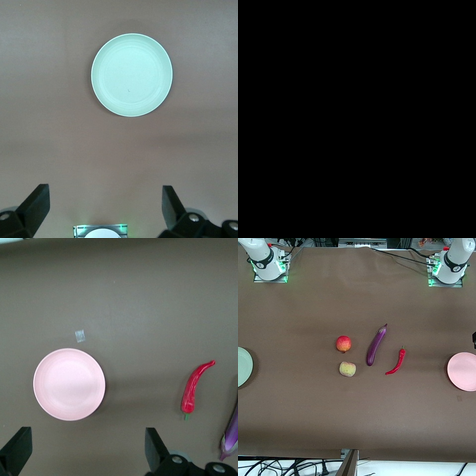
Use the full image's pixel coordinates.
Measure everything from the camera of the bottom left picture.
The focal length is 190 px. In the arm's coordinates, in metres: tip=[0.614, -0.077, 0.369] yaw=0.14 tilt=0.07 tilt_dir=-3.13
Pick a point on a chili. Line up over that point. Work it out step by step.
Chili: at (190, 396)
Going straight down, the gripper lands at: (106, 370)
Gap right in the image ≈ 0.220 m
Gap up in the image ≈ -0.065 m
Image right, in the arm's axes = (cos(yaw), sin(yaw)) = (cos(0.14), sin(0.14)) = (0.990, 0.140)
Image up, in the arm's axes = (-sin(yaw), cos(yaw)) = (-0.140, 0.990)
Move = gap right × image right + gap up × image up = 0.220 × (0.990, 0.140) + (-0.065) × (-0.140, 0.990) = (0.227, -0.034) m
New position = tip + move = (0.614, -0.077) + (0.227, -0.034) = (0.841, -0.111) m
Length of the move = √(0.227² + (-0.034)²) = 0.230 m
Lined up before the move (within 0.02 m)? 0.230 ≥ 0.02, so no
